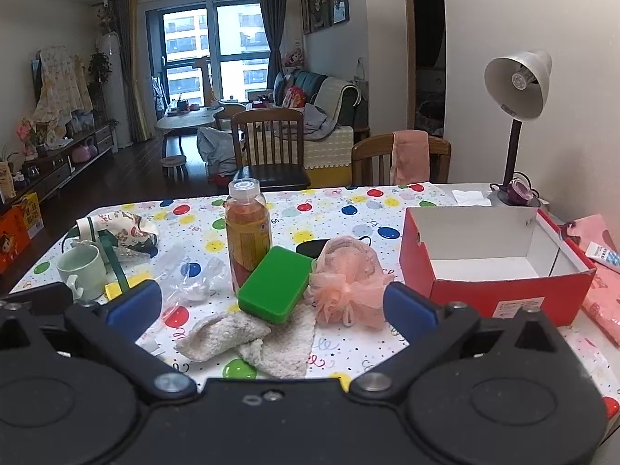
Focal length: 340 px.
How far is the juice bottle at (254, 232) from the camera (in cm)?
50.2
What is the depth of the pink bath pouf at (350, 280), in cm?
49.2
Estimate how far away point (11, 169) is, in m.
2.420
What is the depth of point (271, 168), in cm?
215.0
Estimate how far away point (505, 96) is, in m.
0.566
